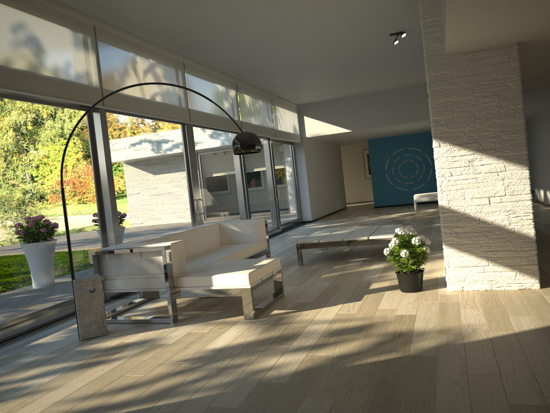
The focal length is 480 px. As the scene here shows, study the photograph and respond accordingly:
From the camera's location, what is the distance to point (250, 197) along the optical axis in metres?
9.21

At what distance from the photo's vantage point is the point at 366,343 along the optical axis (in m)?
2.98

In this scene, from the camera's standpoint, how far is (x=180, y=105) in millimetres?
6693

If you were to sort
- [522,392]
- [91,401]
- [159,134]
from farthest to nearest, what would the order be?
1. [159,134]
2. [91,401]
3. [522,392]

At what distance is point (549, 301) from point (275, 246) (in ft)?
17.4

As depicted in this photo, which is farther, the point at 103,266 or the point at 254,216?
the point at 254,216

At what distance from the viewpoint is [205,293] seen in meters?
3.91

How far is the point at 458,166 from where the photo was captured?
3.92 m

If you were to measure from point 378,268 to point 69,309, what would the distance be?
3235 mm

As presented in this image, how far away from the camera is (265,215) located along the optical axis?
389 inches

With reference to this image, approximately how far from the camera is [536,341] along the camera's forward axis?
2709 mm

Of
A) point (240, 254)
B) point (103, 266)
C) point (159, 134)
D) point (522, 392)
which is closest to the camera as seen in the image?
point (522, 392)

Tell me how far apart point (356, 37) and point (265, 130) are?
11.2 feet

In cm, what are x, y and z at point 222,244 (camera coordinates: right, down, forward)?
(-67, 56, 606)

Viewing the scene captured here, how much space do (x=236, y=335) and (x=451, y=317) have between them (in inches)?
59.8

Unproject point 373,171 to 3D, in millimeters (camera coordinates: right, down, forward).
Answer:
(3121, -925, 15163)

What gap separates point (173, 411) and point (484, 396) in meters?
1.45

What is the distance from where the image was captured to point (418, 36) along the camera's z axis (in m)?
7.21

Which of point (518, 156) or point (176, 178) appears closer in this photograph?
point (518, 156)

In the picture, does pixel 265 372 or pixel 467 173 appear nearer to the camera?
pixel 265 372

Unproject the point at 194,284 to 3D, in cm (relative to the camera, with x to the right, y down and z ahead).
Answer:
(-67, 69, 395)

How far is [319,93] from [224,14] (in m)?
5.71

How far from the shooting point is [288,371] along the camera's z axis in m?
2.65
